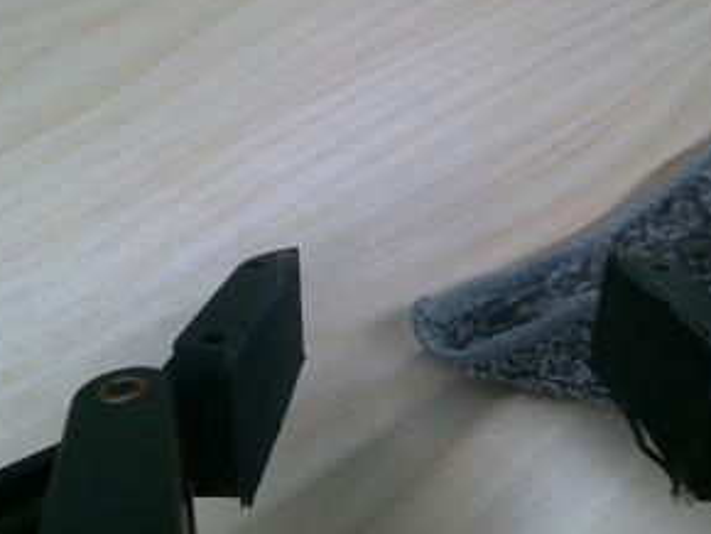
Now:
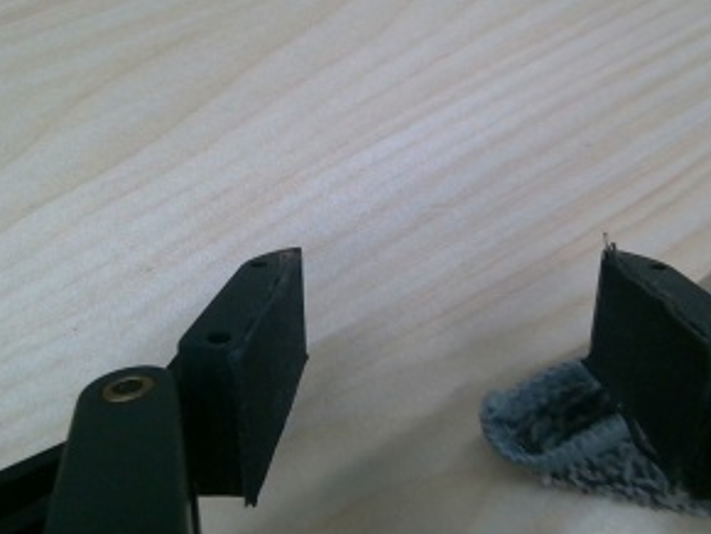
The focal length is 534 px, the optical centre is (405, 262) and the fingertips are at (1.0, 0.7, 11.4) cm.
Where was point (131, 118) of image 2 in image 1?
[84, 77]
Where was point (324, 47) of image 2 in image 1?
[266, 15]
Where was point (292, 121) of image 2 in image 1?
[238, 79]
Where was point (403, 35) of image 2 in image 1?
[338, 6]
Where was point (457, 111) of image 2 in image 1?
[388, 72]
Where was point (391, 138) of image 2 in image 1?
[330, 95]
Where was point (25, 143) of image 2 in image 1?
out of view
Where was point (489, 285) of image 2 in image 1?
[419, 219]
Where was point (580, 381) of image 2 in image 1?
[500, 294]
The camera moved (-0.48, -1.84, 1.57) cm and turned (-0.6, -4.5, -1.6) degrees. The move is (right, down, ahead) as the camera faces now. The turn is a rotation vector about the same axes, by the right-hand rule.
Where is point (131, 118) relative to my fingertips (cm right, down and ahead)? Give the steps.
In image 1: (84, 77)
Lens distortion: small
Corrected for the turn = (84, 77) rotated by (0.6, 4.5, 1.6) degrees = (143, 71)
Shift in y = 71 − 118 = -47 px
Pixels from centre = 71 − 262 = -191 px
Depth = (focal length × move down − pixels from centre × move ahead) / shift = (534 × (-1.84) − (-191) × 1.57) / (-47) = (-982.56 − (-299.87)) / (-47) = -682.69 / (-47) = 14.5 cm
Right of the camera = (x − centre x) × depth / focal length = (131 − 405) × 14.5 / 534 = -7.4 cm
Down from the camera = (y − centre y) × depth / focal length = (118 − 262) × 14.5 / 534 = -3.9 cm
From the fingertips = (right, down, depth) − fingertips = (-7.4, -3.9, 14.5) − (1.0, 0.7, 11.4) = (-8.4, -4.6, 3.1) cm
Would closing now pinch that exact spot? no
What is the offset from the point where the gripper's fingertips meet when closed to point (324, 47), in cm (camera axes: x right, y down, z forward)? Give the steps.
In image 1: (266, 15)
Lens distortion: small
Corrected for the turn = (266, 15) rotated by (0.6, 4.5, 1.6) degrees = (316, 9)
Shift in y = 9 − 47 = -38 px
Pixels from centre = 9 − 262 = -253 px
Depth = (focal length × move down − pixels from centre × move ahead) / shift = (534 × (-1.84) − (-253) × 1.57) / (-38) = (-982.56 − (-397.21)) / (-38) = -585.35 / (-38) = 15.4 cm
Right of the camera = (x − centre x) × depth / focal length = (324 − 405) × 15.4 / 534 = -2.3 cm
Down from the camera = (y − centre y) × depth / focal length = (47 − 262) × 15.4 / 534 = -6.2 cm
From the fingertips = (right, down, depth) − fingertips = (-2.3, -6.2, 15.4) − (1.0, 0.7, 11.4) = (-3.3, -6.9, 4.0) cm
Would closing now pinch that exact spot? no
